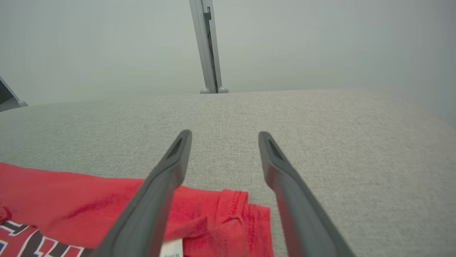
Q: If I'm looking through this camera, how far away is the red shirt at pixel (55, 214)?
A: 0.15 m
